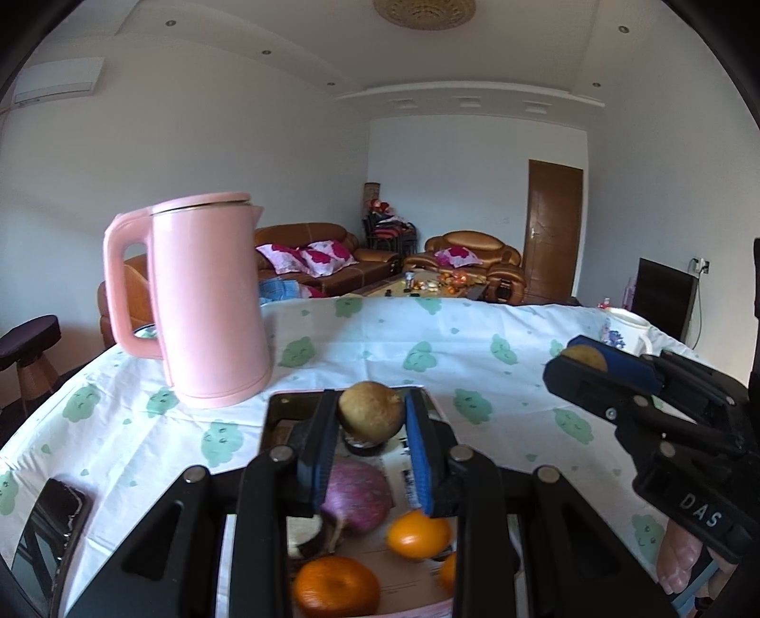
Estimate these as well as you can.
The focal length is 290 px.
In a depth visualization where nearer surfaces are drawn brighter, which would appear darker, the small round yellow-brown fruit @ (370,408) or the pink kettle? -> the pink kettle
Drawing a vertical divider line midway between the pink kettle and the small round yellow-brown fruit @ (370,408), which side of it is the pink kettle on, left or right? -> left
If an editor dragged the two together until they overlapped, respecting occlusion by depth, which of the small round yellow-brown fruit @ (370,408) or the pink kettle would stay fully visible? -> the small round yellow-brown fruit
In image pixel coordinates, with x growing rightward, does the pink kettle have a smaller x value than the small round yellow-brown fruit @ (370,408)? -> yes
